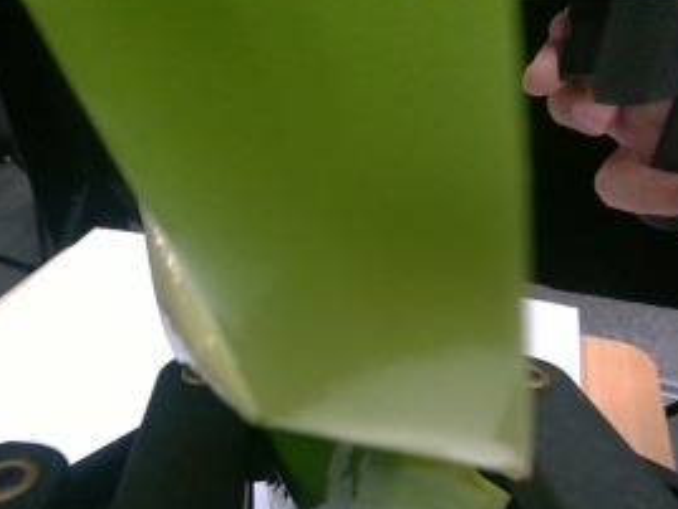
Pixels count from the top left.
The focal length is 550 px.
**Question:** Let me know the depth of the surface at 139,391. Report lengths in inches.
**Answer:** 15.8 in

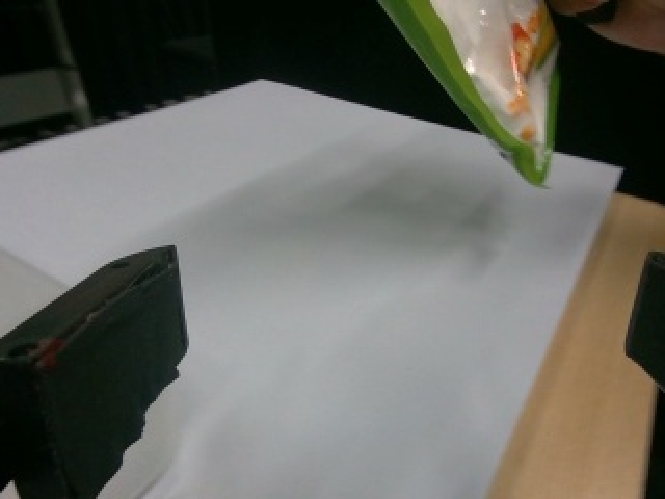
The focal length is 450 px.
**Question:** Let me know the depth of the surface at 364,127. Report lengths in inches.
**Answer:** 21.3 in

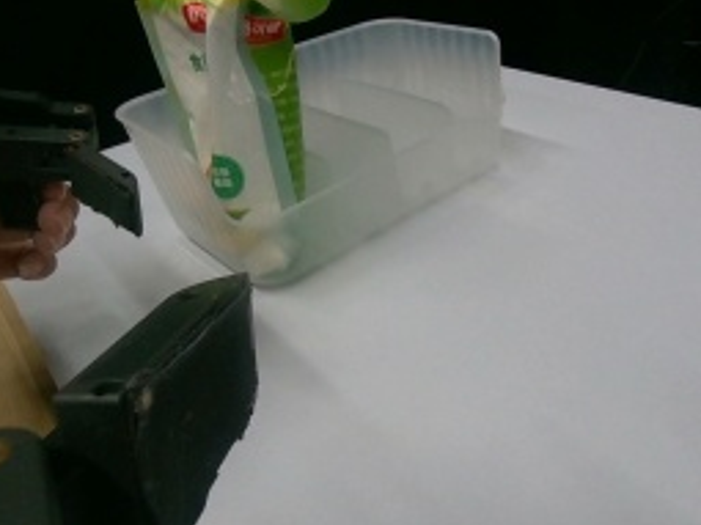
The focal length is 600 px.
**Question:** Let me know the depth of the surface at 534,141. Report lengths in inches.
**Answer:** 18.7 in

